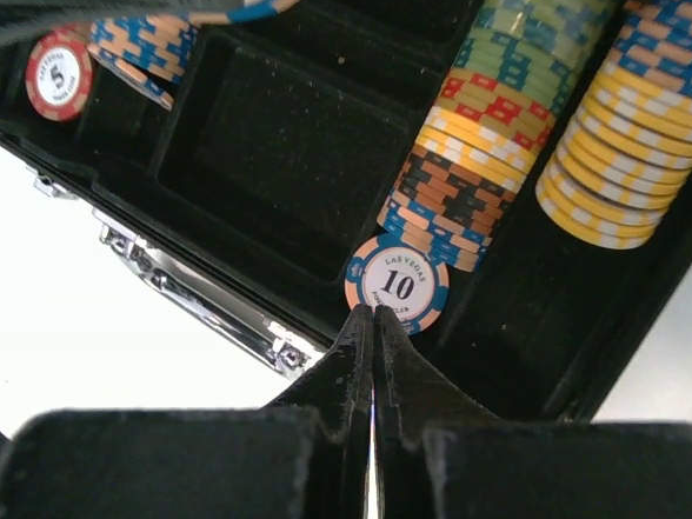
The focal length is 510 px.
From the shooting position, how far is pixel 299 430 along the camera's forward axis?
0.033m

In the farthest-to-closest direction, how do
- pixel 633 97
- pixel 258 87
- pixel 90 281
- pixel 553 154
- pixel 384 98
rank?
1. pixel 90 281
2. pixel 258 87
3. pixel 384 98
4. pixel 553 154
5. pixel 633 97

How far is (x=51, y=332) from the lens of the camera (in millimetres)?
292

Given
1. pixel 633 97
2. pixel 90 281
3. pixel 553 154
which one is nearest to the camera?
pixel 633 97

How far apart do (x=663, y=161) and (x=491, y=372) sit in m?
0.095

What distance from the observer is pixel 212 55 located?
0.216m

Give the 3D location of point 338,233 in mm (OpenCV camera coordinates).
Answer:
(-3, -11, 216)

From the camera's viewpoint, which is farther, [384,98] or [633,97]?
[384,98]

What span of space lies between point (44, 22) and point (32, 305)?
0.251m

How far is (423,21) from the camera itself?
19.4 centimetres

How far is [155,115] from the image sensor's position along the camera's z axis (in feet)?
0.796

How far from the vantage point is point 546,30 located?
14.5 cm

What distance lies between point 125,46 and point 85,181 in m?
0.064

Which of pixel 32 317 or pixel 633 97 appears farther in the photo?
pixel 32 317

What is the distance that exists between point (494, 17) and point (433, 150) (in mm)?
44

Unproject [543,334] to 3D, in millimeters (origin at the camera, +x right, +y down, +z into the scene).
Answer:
(75, 29, 188)

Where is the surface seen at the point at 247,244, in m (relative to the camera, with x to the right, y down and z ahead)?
(-0.040, -0.006, 0.210)

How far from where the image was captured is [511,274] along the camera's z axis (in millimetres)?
191

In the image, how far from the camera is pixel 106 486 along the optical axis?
0.032 m

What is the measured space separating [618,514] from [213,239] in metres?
0.193

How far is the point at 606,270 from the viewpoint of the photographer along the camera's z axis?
6.72 inches

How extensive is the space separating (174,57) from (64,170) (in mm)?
70

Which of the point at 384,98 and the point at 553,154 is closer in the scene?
the point at 553,154
